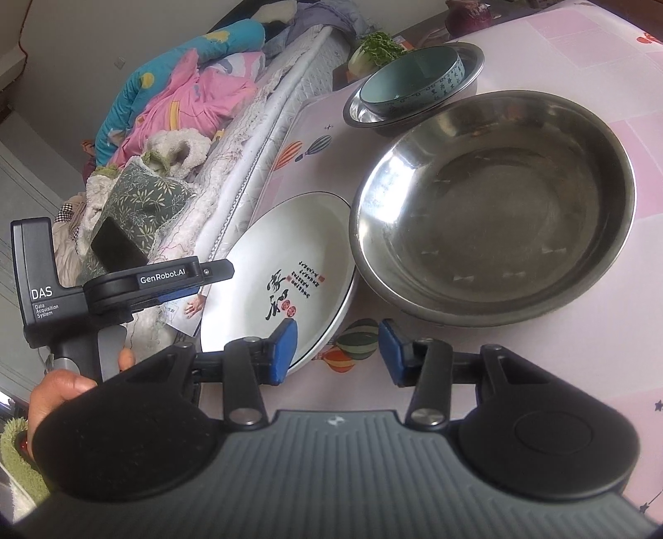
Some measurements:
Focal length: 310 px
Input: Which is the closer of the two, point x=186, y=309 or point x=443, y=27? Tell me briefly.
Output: Point x=186, y=309, by the look of it.
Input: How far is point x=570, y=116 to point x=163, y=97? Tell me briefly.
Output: Close to 95.0 centimeters.
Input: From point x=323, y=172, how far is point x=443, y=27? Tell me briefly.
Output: roughly 58.1 centimeters
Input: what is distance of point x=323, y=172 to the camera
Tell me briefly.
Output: The camera is 36.8 centimeters from point x=323, y=172.
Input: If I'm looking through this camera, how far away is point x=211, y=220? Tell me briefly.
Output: Its depth is about 47.1 centimeters.
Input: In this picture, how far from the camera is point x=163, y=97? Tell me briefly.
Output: I'd estimate 72.3 centimeters.
